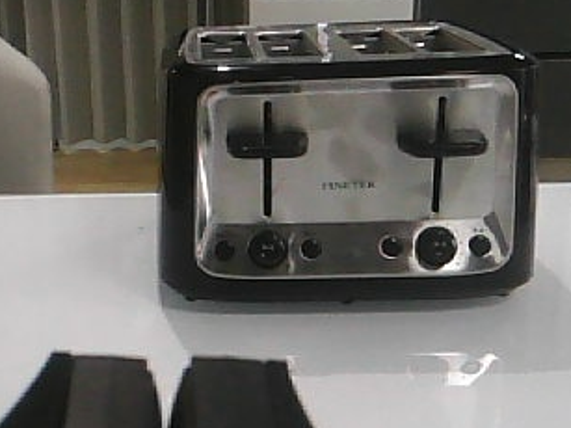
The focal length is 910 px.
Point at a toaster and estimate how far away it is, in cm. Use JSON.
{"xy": [350, 162], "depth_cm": 61.6}
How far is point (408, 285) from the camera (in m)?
0.625
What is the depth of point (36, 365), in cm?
57.3
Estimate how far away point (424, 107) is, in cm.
60.3
